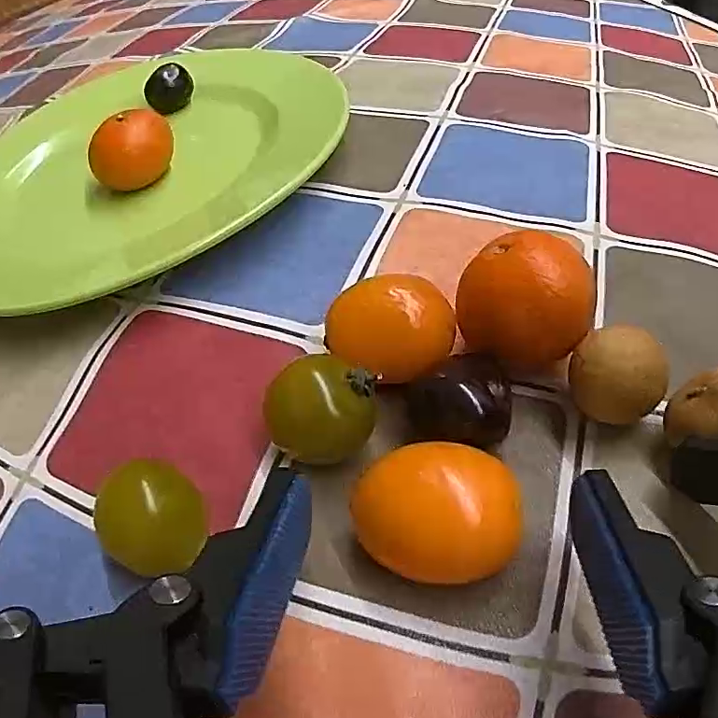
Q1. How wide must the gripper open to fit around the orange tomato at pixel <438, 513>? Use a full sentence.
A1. The orange tomato at pixel <438, 513> measures 37 millimetres across.

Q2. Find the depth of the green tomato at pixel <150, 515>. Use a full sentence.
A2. From where the picture was taken, the green tomato at pixel <150, 515> is about 112 millimetres away.

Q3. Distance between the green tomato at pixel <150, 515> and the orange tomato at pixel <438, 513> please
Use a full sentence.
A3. A string stretched from the green tomato at pixel <150, 515> to the orange tomato at pixel <438, 513> would measure 64 millimetres.

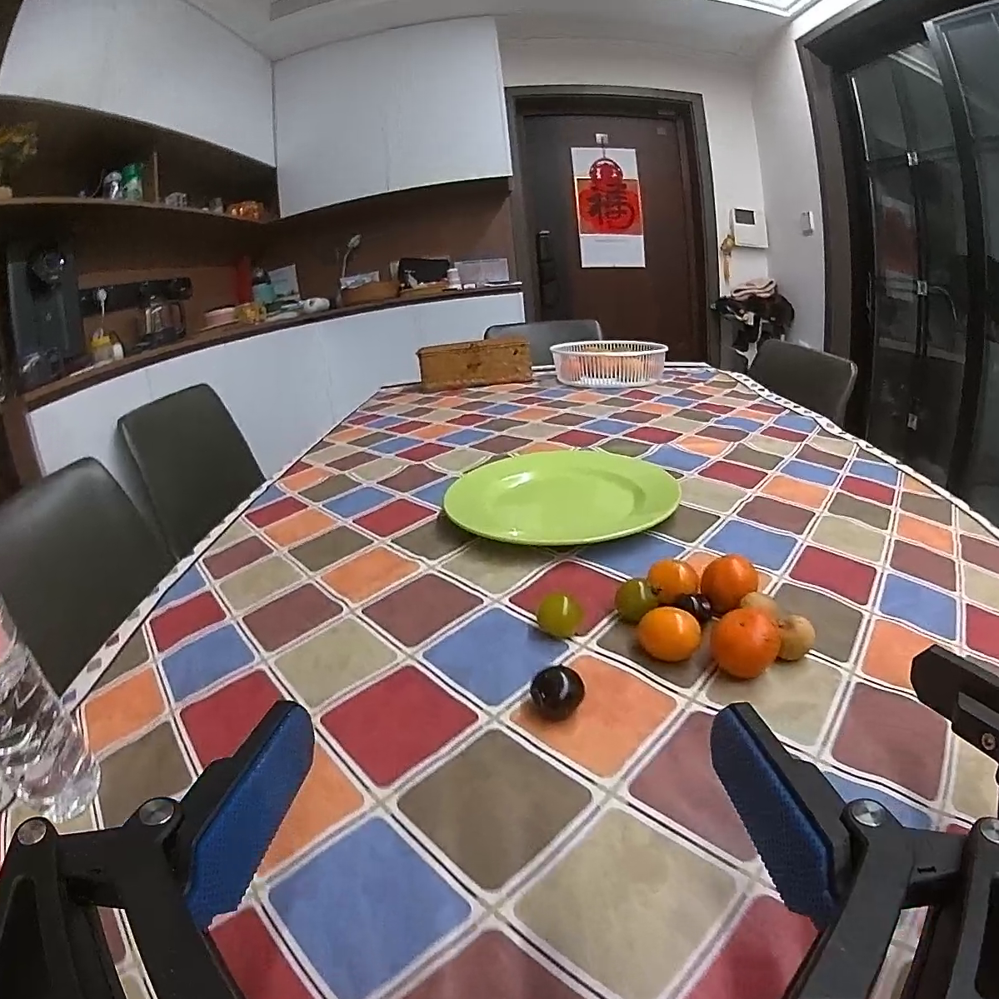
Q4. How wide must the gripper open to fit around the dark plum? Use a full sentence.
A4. The dark plum measures 30 millimetres across.

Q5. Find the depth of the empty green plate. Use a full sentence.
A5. From where the picture was taken, the empty green plate is about 497 millimetres away.

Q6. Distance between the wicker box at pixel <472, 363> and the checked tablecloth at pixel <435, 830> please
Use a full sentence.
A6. A string stretched from the wicker box to the checked tablecloth would measure 1046 millimetres.

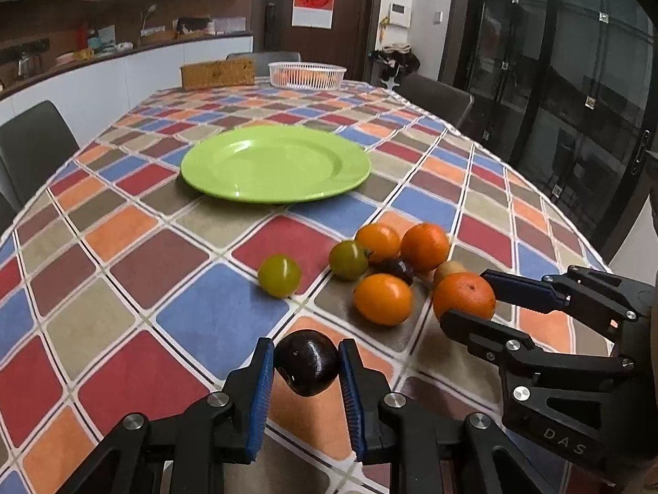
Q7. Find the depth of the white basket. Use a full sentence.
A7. From where the picture was taken, the white basket is about 738 millimetres away.

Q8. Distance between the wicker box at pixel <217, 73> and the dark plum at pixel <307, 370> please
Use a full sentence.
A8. A string stretched from the wicker box to the dark plum would measure 990 millimetres.

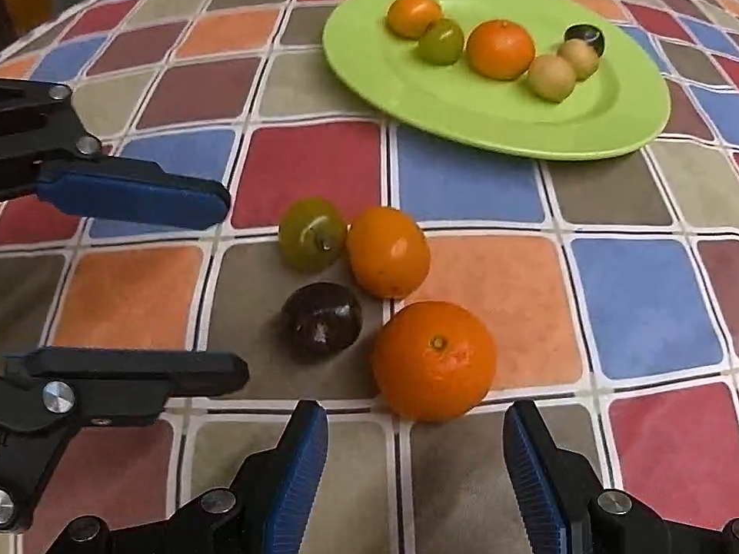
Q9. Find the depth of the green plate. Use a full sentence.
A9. From where the picture was taken, the green plate is about 234 millimetres away.

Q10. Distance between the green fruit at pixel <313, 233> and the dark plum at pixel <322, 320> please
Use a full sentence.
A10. A string stretched from the green fruit to the dark plum would measure 35 millimetres.

